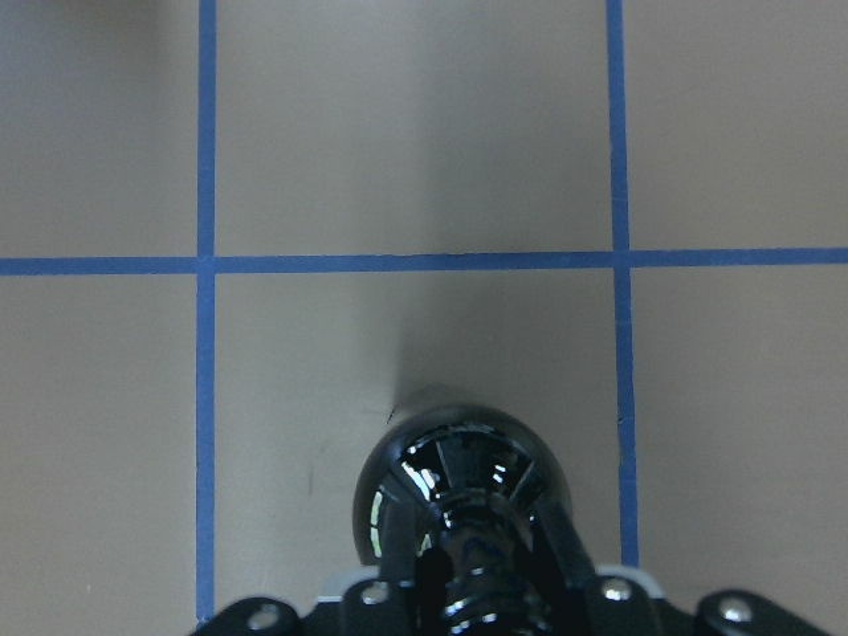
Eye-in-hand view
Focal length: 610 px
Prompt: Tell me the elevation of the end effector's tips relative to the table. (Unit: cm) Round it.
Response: 19 cm

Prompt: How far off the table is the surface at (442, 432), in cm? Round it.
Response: 16 cm

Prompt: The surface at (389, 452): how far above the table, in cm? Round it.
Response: 16 cm

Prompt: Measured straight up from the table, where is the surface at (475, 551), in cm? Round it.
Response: 21 cm

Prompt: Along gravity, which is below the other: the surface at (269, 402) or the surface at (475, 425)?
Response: the surface at (269, 402)

